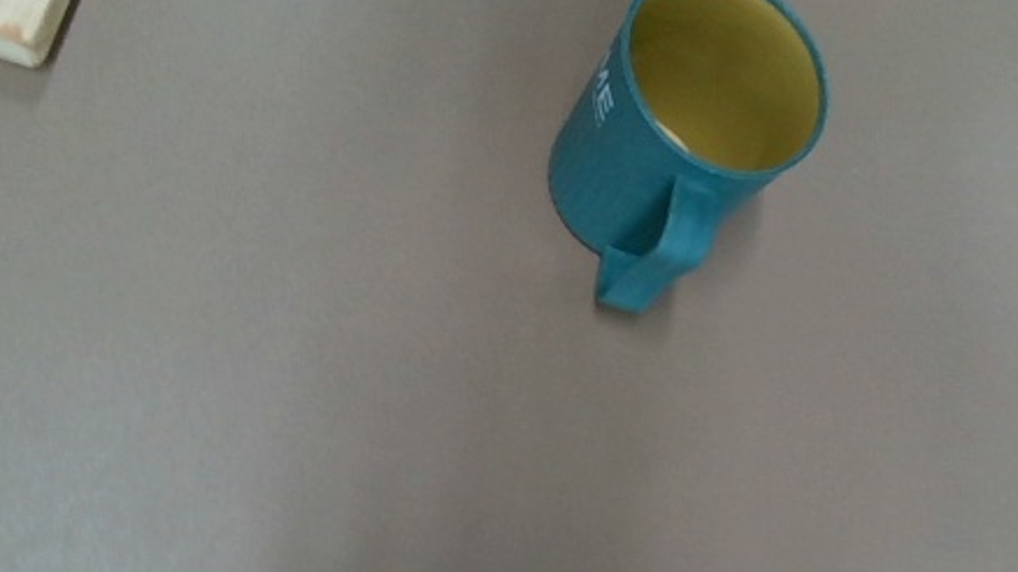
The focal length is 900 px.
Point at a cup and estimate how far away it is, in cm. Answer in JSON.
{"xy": [705, 98], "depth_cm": 34.5}
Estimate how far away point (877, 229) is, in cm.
43.3
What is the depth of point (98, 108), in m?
0.322
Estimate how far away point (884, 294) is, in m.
0.425
